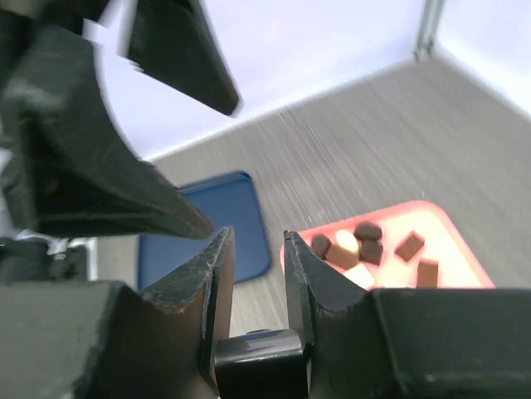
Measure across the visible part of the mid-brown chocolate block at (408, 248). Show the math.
Actual size ≈ 3.6 cm
Edges: (400, 257), (420, 236)
Size in the image = sqrt((420 - 400)^2 + (257 - 236)^2) = 29 px
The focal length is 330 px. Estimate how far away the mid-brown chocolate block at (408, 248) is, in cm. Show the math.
Depth = focal length * actual size / size in the image = 330 * 3.6 / 29 = 41.0 cm
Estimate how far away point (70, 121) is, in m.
0.077
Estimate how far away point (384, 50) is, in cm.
67.2
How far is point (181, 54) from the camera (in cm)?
18.4
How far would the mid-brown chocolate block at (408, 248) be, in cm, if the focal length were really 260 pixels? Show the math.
Depth = focal length * actual size / size in the image = 260 * 3.6 / 29 = 32.3 cm
